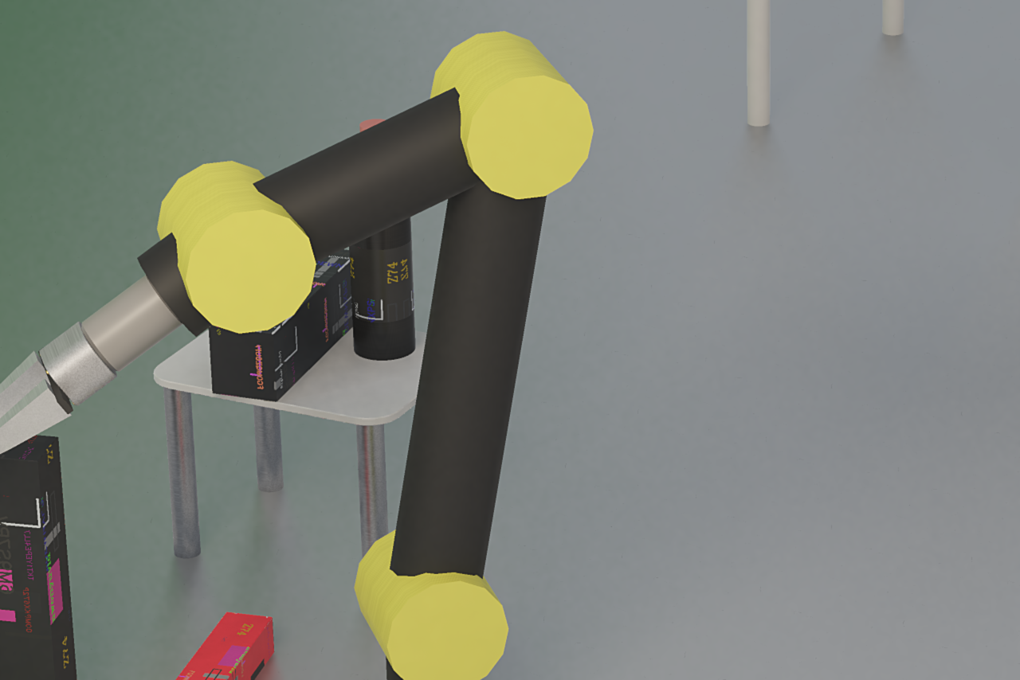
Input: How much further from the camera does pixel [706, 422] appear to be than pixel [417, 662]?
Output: about 0.73 m
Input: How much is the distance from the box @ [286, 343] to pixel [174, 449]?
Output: about 0.17 m
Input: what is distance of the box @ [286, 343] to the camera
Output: about 3.80 m
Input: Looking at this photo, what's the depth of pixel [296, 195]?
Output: about 3.29 m
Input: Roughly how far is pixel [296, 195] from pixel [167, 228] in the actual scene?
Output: about 0.12 m
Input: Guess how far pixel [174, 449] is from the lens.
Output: about 3.89 m
